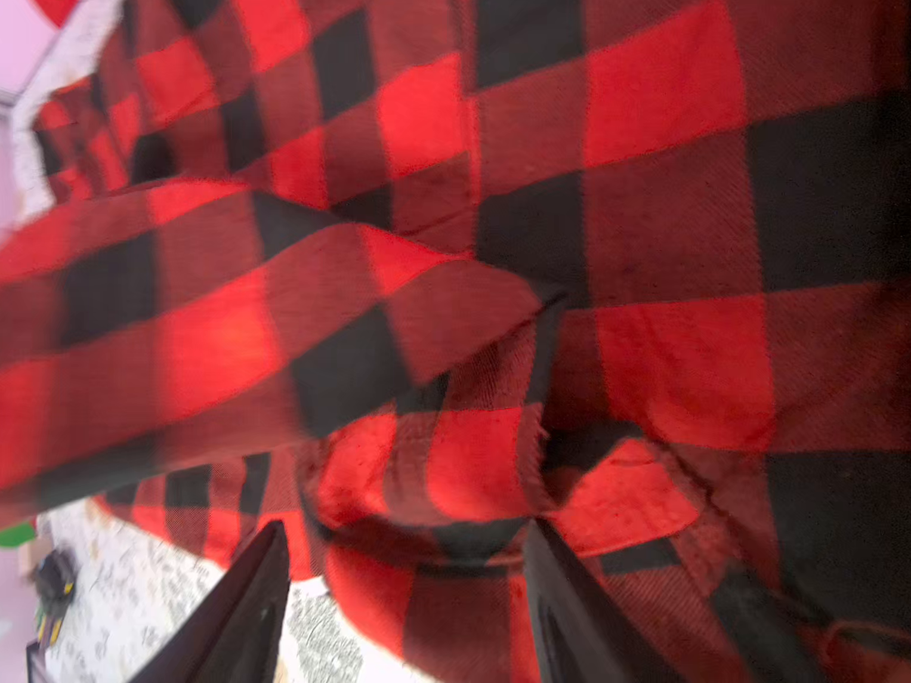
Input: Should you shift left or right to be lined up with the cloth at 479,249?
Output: right
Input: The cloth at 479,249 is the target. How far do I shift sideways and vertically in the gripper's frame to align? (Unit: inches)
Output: 1.1 inches right, 1.6 inches up
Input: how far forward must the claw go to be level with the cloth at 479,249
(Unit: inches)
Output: 3.2 inches
